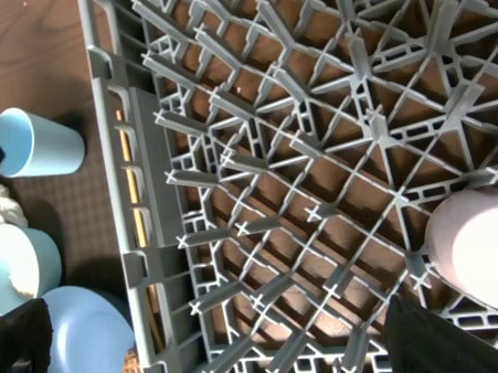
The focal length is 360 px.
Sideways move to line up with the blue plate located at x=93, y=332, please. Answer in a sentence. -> To be in line with the blue plate, the fingertips should slide 6.3 inches to the left.
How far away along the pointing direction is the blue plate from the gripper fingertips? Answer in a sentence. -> Looking down the gripper's axis, the fingertips are behind the blue plate by 10.3 inches.
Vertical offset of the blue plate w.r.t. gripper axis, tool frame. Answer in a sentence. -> In end-effector coordinates, the vertical delta from the gripper's pointing axis to the blue plate is 10.5 inches down.
